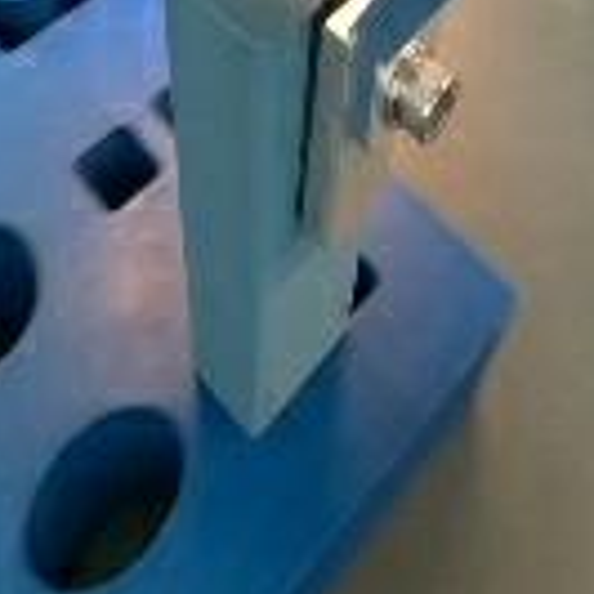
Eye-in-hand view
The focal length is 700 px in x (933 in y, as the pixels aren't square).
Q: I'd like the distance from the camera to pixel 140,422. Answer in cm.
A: approximately 19.4 cm
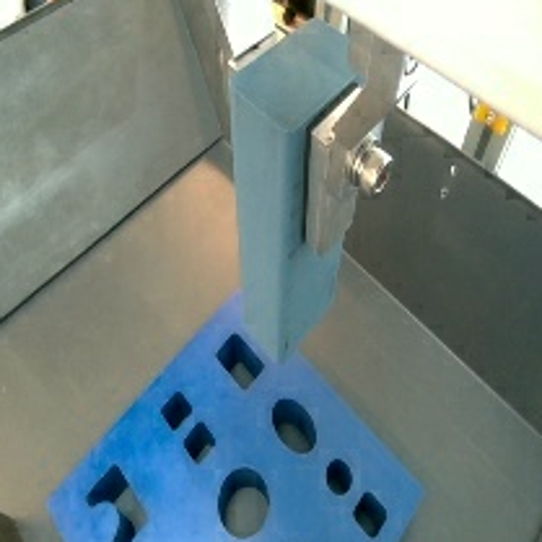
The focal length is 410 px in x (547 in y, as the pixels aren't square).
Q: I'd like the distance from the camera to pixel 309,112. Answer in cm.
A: approximately 11.7 cm
